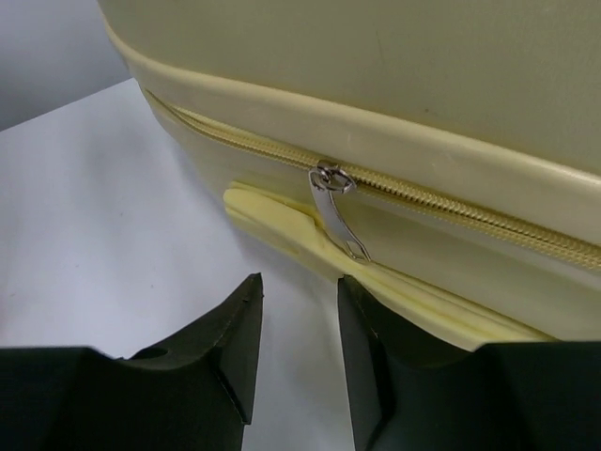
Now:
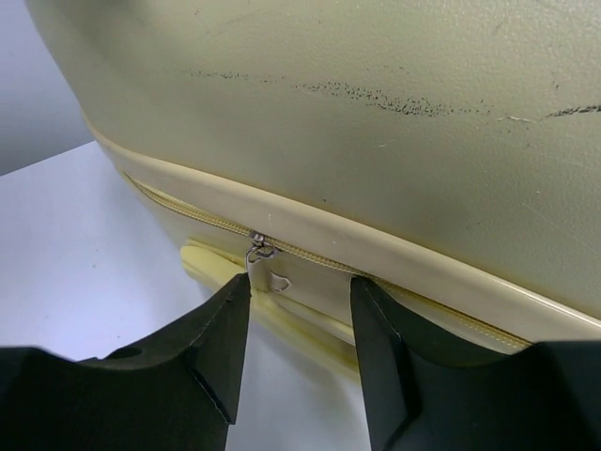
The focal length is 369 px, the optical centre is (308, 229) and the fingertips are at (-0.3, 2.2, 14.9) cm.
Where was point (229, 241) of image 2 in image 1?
[286, 179]
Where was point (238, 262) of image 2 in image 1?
[293, 206]
